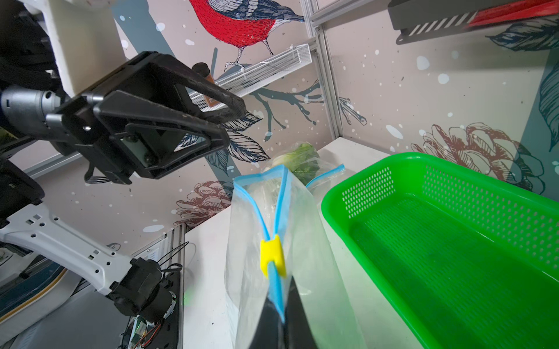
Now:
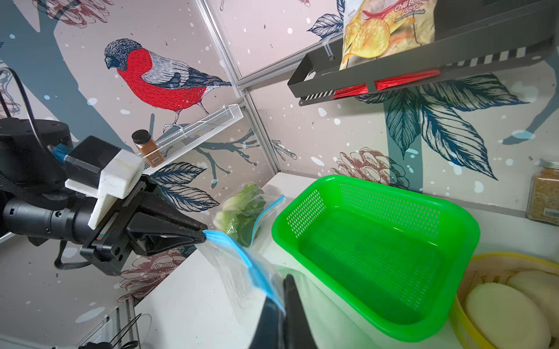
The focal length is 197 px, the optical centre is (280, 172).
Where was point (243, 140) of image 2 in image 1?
[306, 92]
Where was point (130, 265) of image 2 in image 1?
[185, 197]
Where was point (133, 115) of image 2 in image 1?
[197, 46]
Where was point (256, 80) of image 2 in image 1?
[336, 13]
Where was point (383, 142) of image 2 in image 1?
[519, 118]
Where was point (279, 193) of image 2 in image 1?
[338, 162]
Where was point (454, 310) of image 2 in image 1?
out of view
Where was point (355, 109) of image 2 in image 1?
[483, 60]
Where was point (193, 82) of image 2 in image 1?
[262, 13]
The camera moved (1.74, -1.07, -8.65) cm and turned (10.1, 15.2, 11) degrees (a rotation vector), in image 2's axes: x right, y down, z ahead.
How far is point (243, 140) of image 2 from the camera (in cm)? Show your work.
Same point in image 1: (306, 92)
Lens distortion: small
Corrected for the turn = (306, 92) rotated by (-10.1, -15.2, -11) degrees = (242, 131)
Shift in y = 131 - 140 = -9 px, too small to triangulate
Depth ≈ 90.4 cm
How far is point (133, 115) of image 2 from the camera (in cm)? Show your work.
Same point in image 1: (197, 46)
Lens distortion: small, but non-square pixels can throw off triangulation
Depth ≈ 63.2 cm
